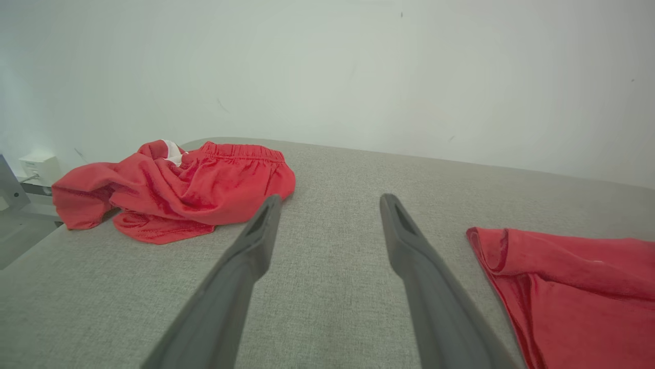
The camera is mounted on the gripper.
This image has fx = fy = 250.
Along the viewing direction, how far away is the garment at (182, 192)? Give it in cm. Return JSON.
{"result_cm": 24.1}
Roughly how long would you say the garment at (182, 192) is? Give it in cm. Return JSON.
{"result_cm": 25.3}
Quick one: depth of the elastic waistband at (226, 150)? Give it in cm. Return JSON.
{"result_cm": 26.7}
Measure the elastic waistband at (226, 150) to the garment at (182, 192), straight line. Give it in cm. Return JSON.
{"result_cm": 6.2}
